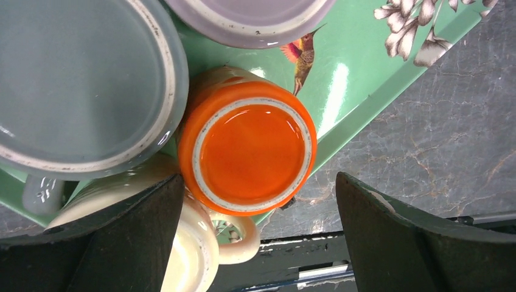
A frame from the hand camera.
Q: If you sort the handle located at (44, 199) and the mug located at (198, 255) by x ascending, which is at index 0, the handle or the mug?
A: the handle
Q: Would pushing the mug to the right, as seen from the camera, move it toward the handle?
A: no
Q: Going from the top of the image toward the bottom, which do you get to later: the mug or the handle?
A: the mug
